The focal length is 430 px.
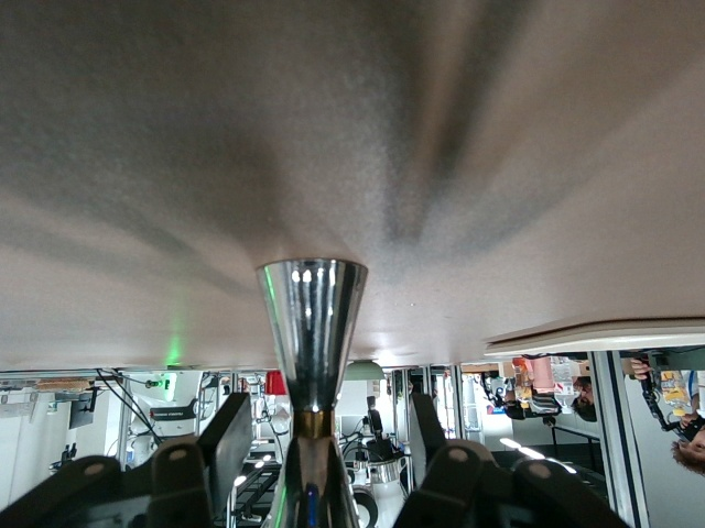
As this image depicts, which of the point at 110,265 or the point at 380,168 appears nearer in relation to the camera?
the point at 380,168

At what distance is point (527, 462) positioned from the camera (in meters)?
0.109

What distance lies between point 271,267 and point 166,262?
0.112 ft

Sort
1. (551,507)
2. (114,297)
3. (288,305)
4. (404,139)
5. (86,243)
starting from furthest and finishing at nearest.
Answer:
(114,297) → (288,305) → (86,243) → (551,507) → (404,139)

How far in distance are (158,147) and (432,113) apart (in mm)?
45

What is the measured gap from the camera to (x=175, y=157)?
2.92 inches

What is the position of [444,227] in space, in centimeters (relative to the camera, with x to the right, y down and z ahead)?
(2.4, -1.1, 11.5)

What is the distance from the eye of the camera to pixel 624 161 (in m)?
0.079

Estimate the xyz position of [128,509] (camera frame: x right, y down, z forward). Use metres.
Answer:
(-0.056, 0.059, 0.103)

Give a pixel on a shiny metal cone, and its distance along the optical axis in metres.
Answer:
(314, 325), 0.140 metres

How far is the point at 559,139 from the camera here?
0.071 meters

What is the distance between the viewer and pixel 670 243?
5.34 inches

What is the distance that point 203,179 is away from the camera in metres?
0.083

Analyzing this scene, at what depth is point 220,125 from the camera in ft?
0.213

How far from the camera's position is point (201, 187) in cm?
8.6

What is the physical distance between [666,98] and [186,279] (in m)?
0.155

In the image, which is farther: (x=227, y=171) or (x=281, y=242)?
(x=281, y=242)

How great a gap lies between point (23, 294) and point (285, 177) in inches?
6.52
